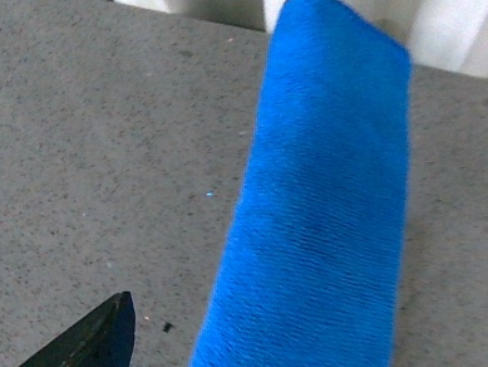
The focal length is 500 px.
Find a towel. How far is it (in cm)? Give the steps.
Pixel: (307, 278)
Endpoints: (226, 244), (397, 288)
Span in pixels = √((397 − 226)² + (288 − 244)²) = 177 px
Physical span ≈ 9.4 cm
Distance from the camera = focal length × physical span ÷ span in pixels = 500 × 9.4 ÷ 177 = 26.6 cm
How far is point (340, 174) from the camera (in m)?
0.27
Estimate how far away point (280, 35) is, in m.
0.31
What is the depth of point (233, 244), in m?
0.26
